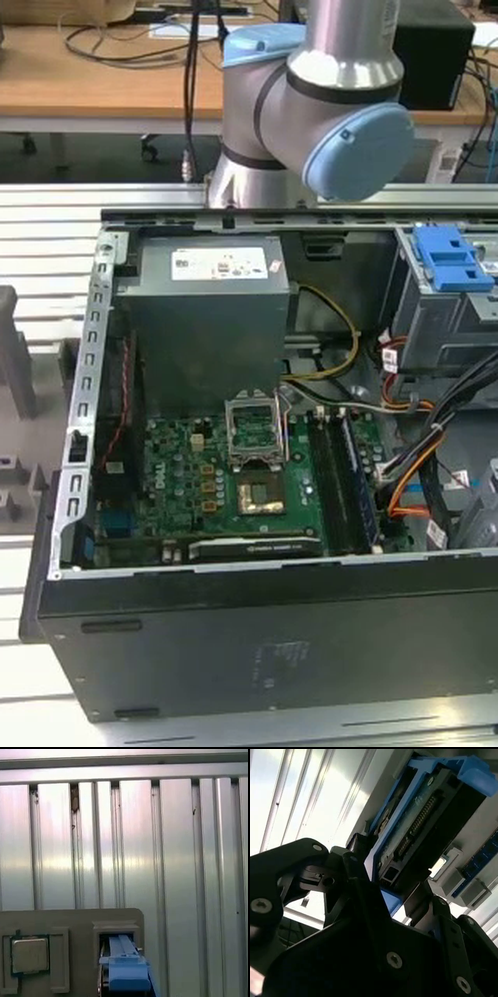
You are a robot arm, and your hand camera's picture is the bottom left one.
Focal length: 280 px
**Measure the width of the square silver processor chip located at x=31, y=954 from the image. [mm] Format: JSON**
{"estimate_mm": 33}

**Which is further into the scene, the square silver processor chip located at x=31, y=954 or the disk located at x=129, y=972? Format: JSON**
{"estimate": "square silver processor chip"}

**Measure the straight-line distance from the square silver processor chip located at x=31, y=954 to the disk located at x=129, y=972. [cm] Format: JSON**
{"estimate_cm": 15.9}

